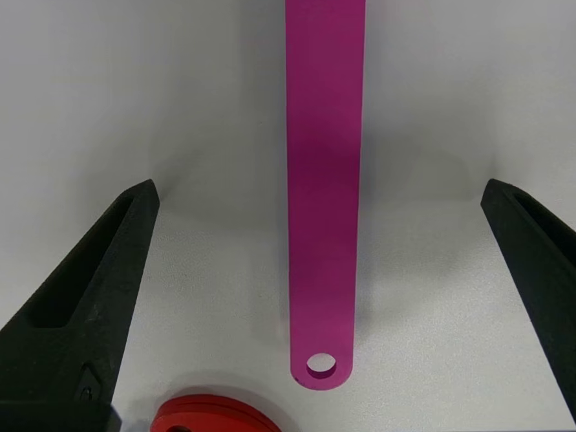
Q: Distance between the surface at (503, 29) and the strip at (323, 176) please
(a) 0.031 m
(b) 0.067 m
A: (b) 0.067 m
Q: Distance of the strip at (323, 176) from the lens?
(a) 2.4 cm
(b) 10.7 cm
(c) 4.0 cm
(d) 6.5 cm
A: (b) 10.7 cm
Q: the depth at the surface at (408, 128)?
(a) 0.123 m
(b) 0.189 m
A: (a) 0.123 m
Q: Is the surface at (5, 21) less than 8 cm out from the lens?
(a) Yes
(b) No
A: (b) No
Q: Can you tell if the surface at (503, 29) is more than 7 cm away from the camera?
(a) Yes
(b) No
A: (a) Yes
